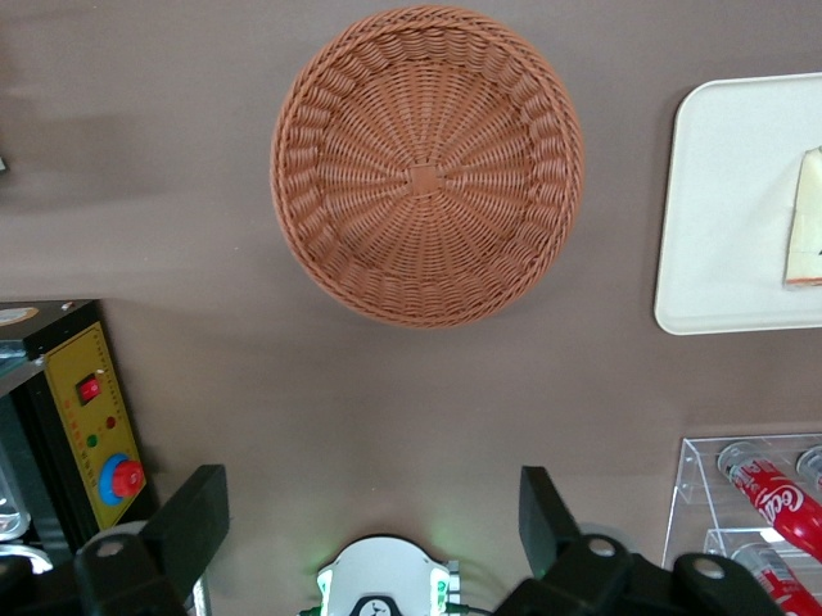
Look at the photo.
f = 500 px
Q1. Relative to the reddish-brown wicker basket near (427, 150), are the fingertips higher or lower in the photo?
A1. Lower.

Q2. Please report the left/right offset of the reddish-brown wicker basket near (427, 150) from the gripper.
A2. Right 2.7 centimetres.

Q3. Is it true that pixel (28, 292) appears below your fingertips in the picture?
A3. No.

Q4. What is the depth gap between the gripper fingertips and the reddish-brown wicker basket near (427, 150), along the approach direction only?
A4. 36.4 centimetres.

